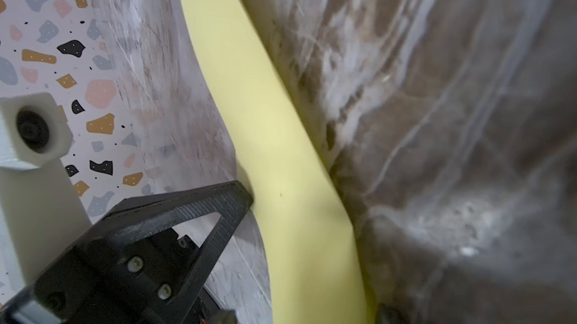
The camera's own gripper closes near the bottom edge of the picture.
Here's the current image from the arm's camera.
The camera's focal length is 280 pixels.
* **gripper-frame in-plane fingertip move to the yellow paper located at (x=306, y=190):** left 0.1 cm; up 3.2 cm
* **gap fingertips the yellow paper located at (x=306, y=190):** 4.2 cm
